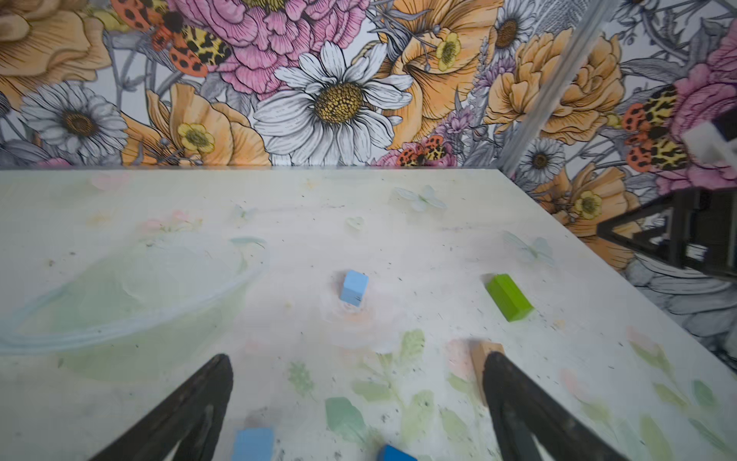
The green block sits on which side of the fingers, left or right?
right
How big is the gap between the gripper tips and the light blue cube at x=357, y=281 (centimetres)? Digits only.
25.7
How much farther forward along the tool axis is the green block than the fingertips (centimetres)? Digits only.
23.6
